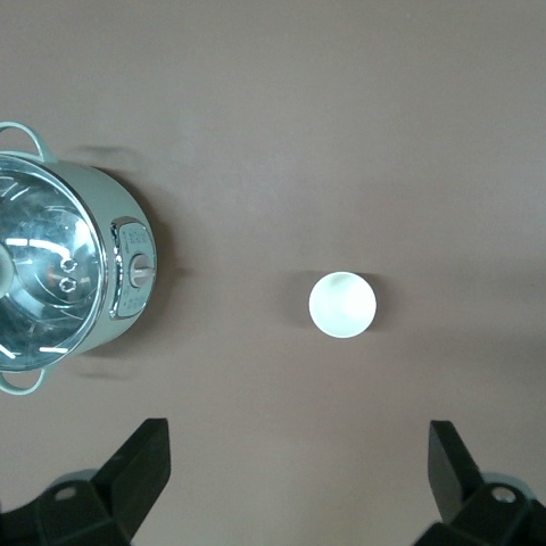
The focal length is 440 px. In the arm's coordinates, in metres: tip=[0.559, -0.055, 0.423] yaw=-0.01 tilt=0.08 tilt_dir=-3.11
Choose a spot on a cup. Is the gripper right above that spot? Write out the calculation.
Cup: pixel (341, 304)
Where the gripper would land: (342, 303)
Error right in the picture ≈ -0.001 m
Error up in the picture ≈ -0.001 m
Picture right, in the arm's axes = (cos(yaw), sin(yaw)) = (cos(-0.01), sin(-0.01)) = (1.000, -0.010)
Picture up, in the arm's axes = (-sin(yaw), cos(yaw)) = (0.010, 1.000)
Move = error right × picture right + error up × picture up = -0.001 × (1.000, -0.010) + (-0.001) × (0.010, 1.000) = (-0.001, -0.001) m
Goal = tip + move = (0.559, -0.055) + (-0.001, -0.001) = (0.558, -0.056) m
Distance to move = √((-0.001)² + (-0.001)²) = 0.001 m
Lined up (within 0.02 m)? 0.001 < 0.02, so yes
